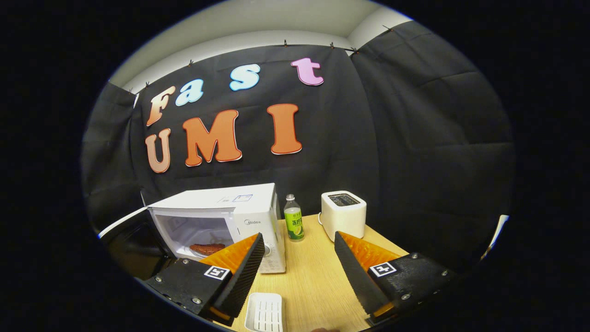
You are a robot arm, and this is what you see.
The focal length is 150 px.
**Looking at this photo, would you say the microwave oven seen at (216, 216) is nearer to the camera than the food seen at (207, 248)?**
Yes

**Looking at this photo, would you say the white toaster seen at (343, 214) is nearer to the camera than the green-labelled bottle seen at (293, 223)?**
Yes

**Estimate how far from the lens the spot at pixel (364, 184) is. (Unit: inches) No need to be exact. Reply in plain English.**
The camera is separated from the spot at pixel (364, 184) by 32 inches.

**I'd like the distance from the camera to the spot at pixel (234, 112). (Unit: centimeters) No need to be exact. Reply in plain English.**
The spot at pixel (234, 112) is at a depth of 69 centimeters.

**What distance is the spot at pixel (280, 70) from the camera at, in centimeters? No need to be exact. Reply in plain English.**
From the viewpoint of this photo, the spot at pixel (280, 70) is 70 centimeters away.

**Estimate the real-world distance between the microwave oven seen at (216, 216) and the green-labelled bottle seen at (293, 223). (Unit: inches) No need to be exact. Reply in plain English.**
The actual distance between the microwave oven seen at (216, 216) and the green-labelled bottle seen at (293, 223) is close to 11 inches.

